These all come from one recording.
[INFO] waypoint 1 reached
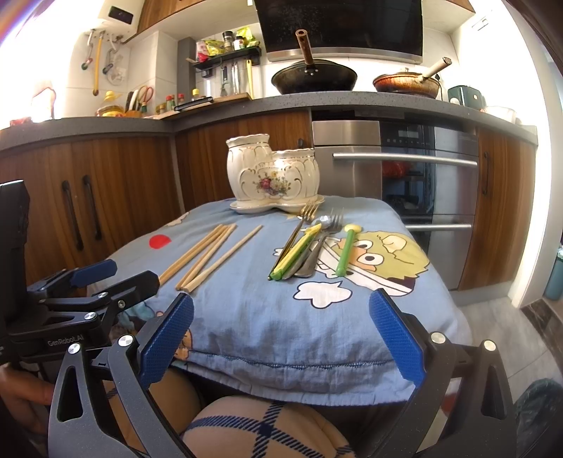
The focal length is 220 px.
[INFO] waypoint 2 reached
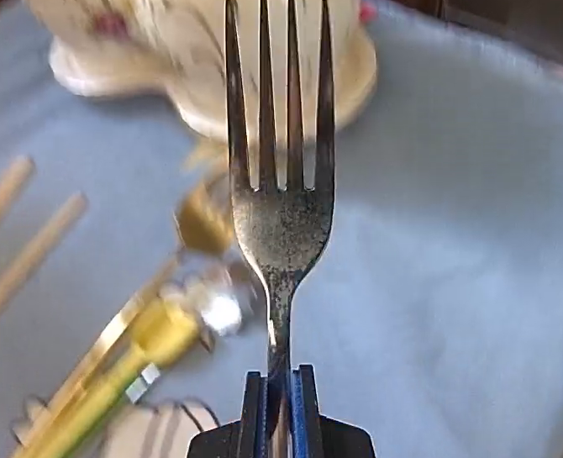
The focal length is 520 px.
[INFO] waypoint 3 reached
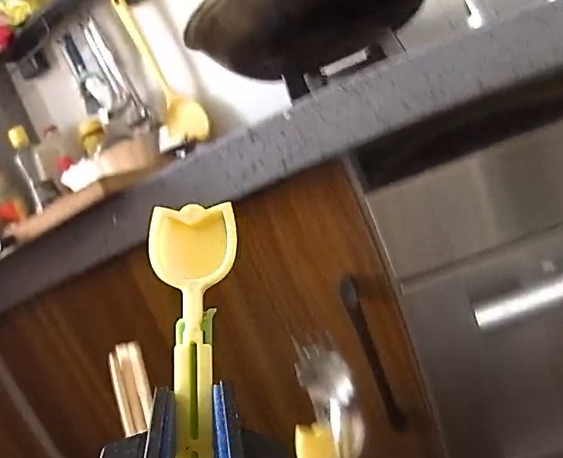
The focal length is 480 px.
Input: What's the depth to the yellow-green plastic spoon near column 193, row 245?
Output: ~13.1cm
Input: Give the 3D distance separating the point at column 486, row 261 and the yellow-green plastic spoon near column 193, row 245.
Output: ~29.3cm
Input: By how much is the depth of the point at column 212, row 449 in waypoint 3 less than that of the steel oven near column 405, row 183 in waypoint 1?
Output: 47.3cm
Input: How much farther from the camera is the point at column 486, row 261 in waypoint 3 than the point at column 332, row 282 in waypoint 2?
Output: 15.2cm
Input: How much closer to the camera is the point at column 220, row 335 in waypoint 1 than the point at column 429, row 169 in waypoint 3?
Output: 21.0cm
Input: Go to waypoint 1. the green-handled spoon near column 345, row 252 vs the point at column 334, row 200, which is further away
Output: the point at column 334, row 200
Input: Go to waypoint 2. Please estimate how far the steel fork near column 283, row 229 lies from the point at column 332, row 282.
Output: ~8.2cm
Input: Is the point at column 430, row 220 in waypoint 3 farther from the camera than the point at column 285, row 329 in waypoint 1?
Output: yes
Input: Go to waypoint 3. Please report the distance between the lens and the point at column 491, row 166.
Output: ~33.7cm
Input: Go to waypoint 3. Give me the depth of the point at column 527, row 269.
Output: ~34.8cm
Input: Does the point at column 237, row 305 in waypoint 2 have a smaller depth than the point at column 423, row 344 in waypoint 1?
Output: no
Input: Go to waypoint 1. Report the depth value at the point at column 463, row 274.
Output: ~62.9cm
